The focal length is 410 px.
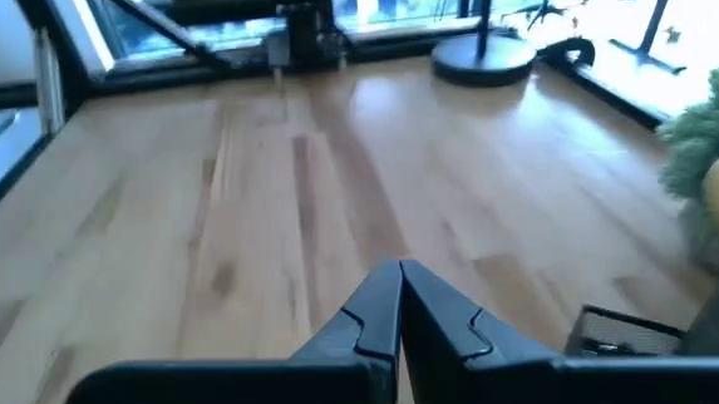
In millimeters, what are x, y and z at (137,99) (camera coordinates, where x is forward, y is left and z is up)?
(629, 342, 157)

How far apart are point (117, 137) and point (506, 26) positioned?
0.65m

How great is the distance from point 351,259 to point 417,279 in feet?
0.81

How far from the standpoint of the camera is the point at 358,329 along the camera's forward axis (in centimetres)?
6.6

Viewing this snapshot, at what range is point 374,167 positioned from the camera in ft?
1.45

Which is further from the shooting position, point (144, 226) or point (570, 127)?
point (570, 127)

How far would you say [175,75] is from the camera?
0.66 m

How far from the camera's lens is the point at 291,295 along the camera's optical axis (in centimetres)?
30.9

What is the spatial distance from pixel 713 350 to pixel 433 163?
0.28 meters

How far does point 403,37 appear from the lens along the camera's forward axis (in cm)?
73.3

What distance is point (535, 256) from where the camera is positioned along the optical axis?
32.4 cm

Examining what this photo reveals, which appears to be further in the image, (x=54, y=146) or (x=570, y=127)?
(x=54, y=146)

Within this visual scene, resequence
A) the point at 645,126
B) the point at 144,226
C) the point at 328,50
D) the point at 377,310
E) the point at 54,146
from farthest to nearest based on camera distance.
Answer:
the point at 328,50
the point at 54,146
the point at 645,126
the point at 144,226
the point at 377,310

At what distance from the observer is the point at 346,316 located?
72mm

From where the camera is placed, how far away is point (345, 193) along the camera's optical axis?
40.8 cm

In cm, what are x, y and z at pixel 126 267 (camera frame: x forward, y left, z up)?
(34.3, 19.7, -5.6)

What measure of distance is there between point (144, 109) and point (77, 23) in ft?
0.56

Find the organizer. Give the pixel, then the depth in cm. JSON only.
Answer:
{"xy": [634, 330], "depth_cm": 26.5}
